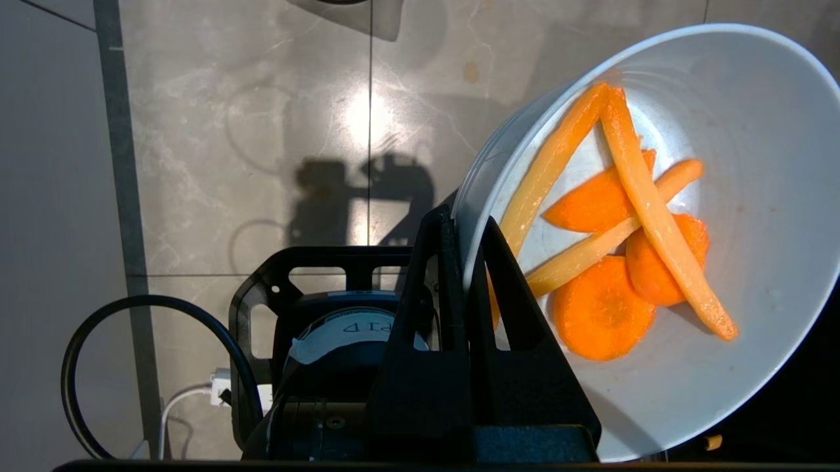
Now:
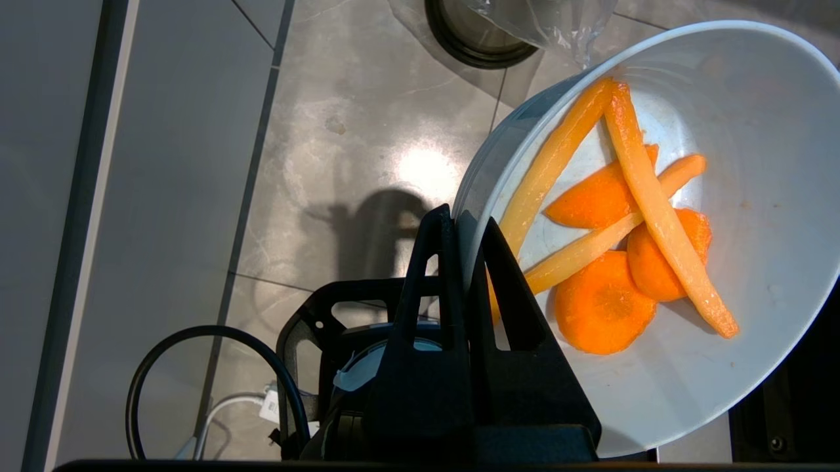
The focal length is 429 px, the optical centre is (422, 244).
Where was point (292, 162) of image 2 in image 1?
[170, 150]
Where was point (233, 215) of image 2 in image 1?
[112, 221]
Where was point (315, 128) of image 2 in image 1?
[183, 108]
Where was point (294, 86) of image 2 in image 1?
[147, 66]
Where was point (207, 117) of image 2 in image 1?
[15, 129]
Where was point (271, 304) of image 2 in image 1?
[193, 295]
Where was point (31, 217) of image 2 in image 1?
out of view
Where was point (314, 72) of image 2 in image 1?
[163, 46]
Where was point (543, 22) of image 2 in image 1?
out of view
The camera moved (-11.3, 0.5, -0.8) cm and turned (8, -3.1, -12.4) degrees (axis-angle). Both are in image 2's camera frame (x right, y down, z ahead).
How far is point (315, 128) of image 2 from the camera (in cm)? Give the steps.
Match in image 1: (183, 108)
Lens distortion: small
Without the rotation = (183, 108) rotated by (-8, 3.1, 12.4) degrees = (247, 132)
Shift in x = 247 - 315 = -68 px
Pixels from centre = 247 - 422 = -175 px
Depth = (focal length * move right - pixels from centre * move ahead) / shift = (429 * (-11.3) - (-175) * (-0.8)) / (-68) = (-4847.7 - 140) / (-68) = -4987.7 / (-68) = 73.3 cm
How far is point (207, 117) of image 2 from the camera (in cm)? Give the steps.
Match in image 1: (15, 129)
Lens distortion: small
Without the rotation = (15, 129) rotated by (-8, 3.1, 12.4) degrees = (96, 120)
Shift in x = 96 - 207 = -111 px
Pixels from centre = 96 - 422 = -326 px
Depth = (focal length * move right - pixels from centre * move ahead) / shift = (429 * (-11.3) - (-326) * (-0.8)) / (-111) = (-4847.7 - 260.8) / (-111) = -5108.5 / (-111) = 46.0 cm
